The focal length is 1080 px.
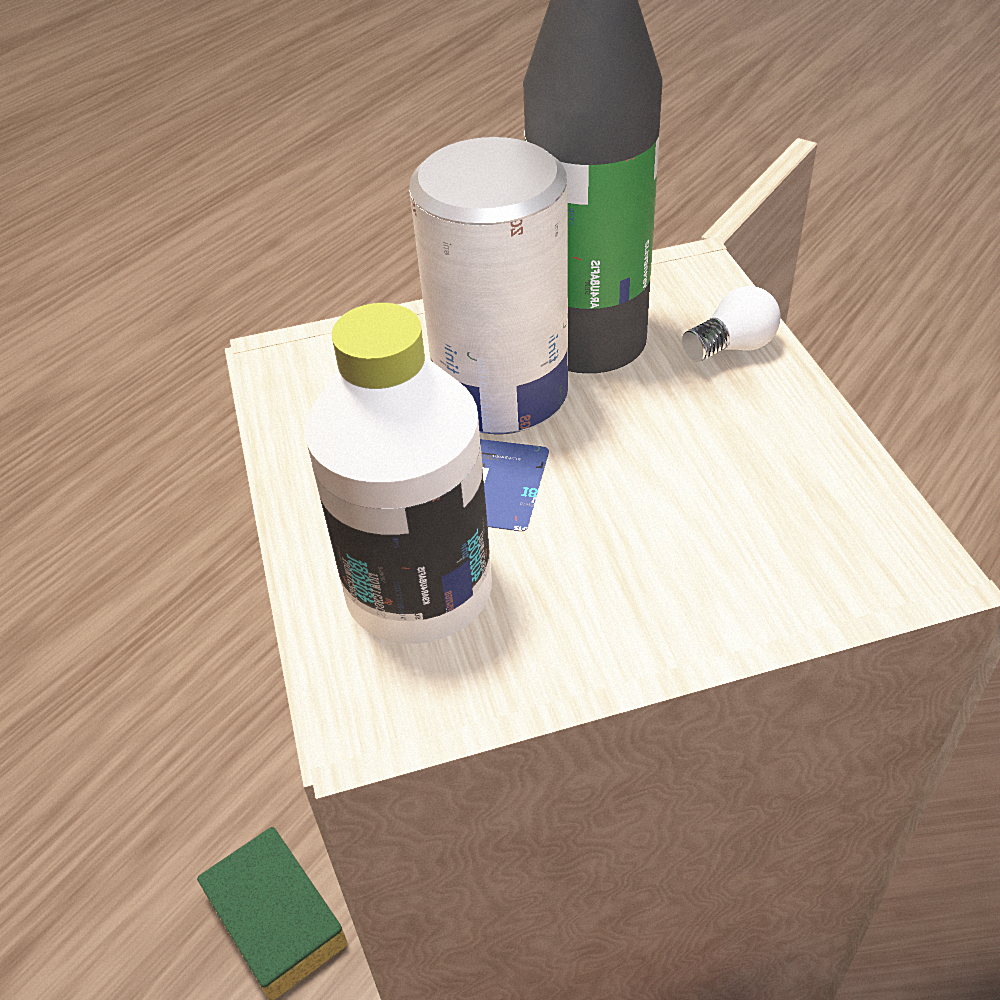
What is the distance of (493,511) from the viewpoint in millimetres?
480

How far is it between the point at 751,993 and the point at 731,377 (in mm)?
414

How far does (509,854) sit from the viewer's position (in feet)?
1.511

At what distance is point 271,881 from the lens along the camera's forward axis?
0.857 metres

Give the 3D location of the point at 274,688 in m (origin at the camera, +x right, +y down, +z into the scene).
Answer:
(-0.215, 0.180, 1.026)

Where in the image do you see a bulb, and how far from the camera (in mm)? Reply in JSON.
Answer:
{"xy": [735, 324], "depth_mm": 527}

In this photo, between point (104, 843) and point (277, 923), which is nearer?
point (277, 923)

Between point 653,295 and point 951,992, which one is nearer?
point 653,295

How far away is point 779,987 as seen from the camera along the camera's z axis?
703 mm

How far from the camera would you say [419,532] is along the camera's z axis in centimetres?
38.6

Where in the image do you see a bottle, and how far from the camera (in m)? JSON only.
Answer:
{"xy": [400, 481], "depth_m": 0.367}

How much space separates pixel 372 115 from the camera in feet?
5.974

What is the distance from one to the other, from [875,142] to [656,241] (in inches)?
17.37

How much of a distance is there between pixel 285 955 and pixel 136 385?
783mm

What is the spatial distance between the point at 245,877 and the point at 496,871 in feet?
1.517

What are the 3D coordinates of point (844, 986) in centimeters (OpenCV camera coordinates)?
(22.8, 32.3, 71.5)

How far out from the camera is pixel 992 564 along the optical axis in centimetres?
108.7

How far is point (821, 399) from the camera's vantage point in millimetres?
522

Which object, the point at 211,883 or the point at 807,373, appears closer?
the point at 807,373
